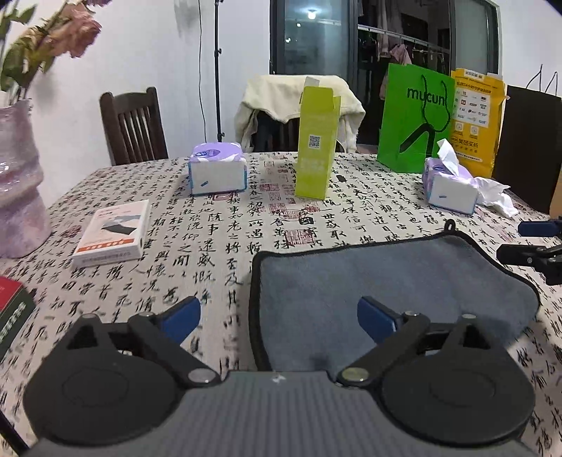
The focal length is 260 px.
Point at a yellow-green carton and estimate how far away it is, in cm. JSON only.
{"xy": [319, 103], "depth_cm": 35.8}
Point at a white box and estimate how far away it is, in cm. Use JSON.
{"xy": [114, 235], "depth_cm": 29.9}
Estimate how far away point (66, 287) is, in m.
0.239
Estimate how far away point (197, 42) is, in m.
1.348
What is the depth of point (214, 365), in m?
0.184
